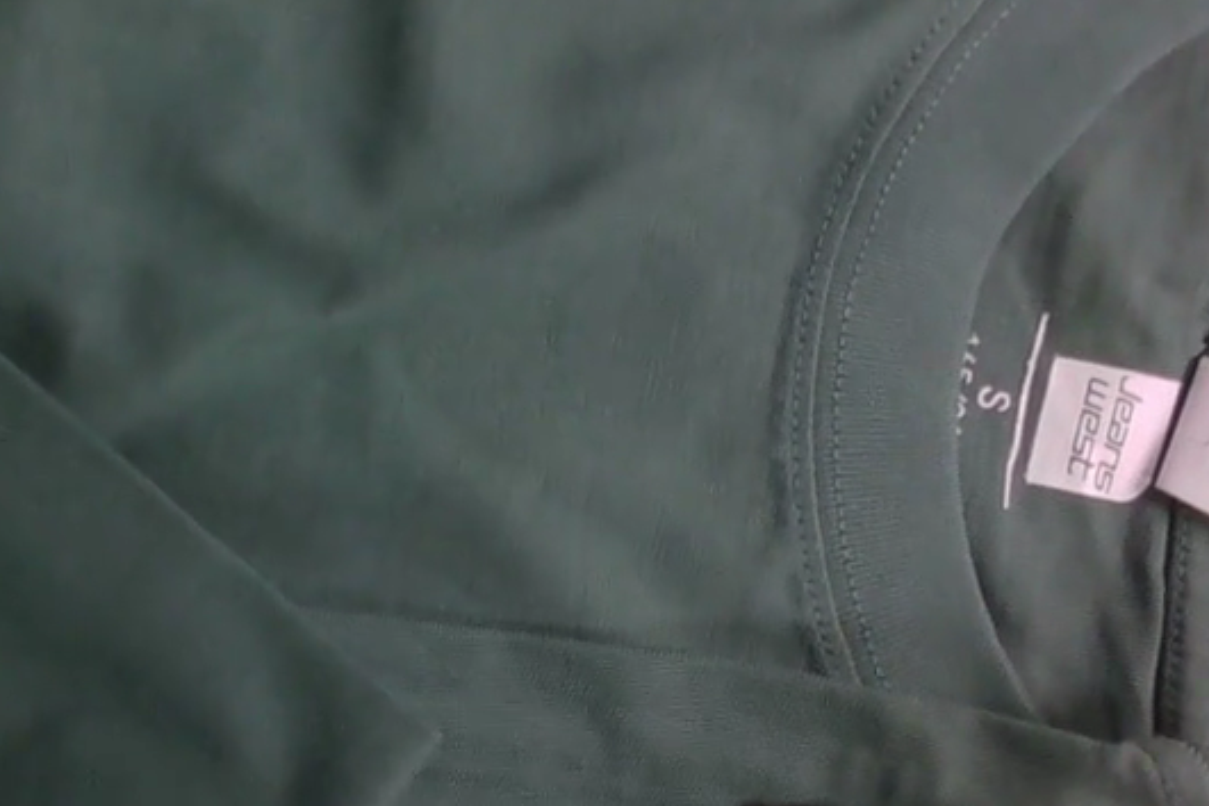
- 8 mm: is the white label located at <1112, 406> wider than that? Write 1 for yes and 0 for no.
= 1
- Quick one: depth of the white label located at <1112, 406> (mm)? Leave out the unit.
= 316
